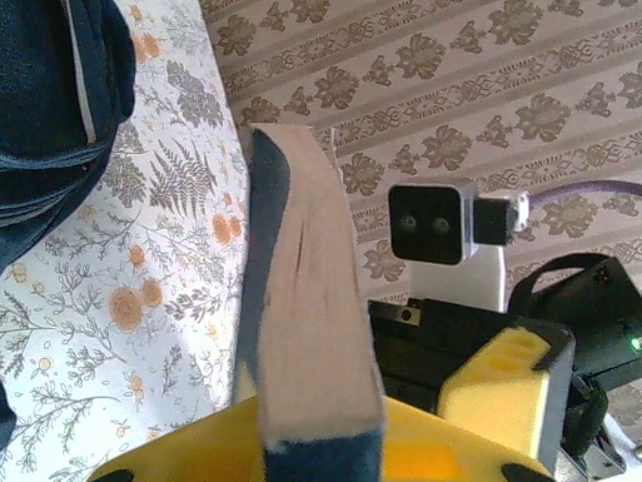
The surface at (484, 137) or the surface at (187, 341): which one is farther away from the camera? The surface at (484, 137)
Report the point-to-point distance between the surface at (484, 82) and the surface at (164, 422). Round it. ~61 cm
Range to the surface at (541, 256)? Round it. ~71 cm
